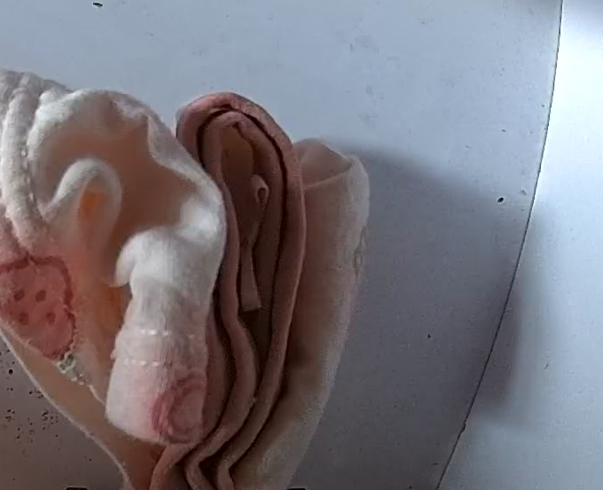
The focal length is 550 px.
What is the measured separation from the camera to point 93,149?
0.239 feet

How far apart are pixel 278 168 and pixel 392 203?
0.07 m

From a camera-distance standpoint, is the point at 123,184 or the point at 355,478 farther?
the point at 355,478

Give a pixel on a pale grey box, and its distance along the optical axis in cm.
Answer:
[502,290], 16.0 cm

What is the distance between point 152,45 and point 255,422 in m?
0.11

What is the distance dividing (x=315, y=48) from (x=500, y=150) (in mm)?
66

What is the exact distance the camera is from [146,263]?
7.3cm

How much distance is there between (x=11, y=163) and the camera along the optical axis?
0.07 meters

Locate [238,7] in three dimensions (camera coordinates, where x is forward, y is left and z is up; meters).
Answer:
(0.149, 0.015, 0.071)

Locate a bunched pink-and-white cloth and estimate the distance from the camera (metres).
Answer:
(160, 271), 0.073 metres

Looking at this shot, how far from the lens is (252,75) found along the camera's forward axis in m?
0.15

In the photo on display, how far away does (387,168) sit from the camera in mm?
153

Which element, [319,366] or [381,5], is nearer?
[319,366]

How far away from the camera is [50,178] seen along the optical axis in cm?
7.0

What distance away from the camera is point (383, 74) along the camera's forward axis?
0.522ft

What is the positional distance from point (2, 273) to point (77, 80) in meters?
0.08

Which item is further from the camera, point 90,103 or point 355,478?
point 355,478

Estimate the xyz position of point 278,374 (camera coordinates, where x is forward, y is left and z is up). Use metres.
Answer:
(0.088, 0.004, -0.021)

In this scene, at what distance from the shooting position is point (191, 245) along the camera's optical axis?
7.6cm
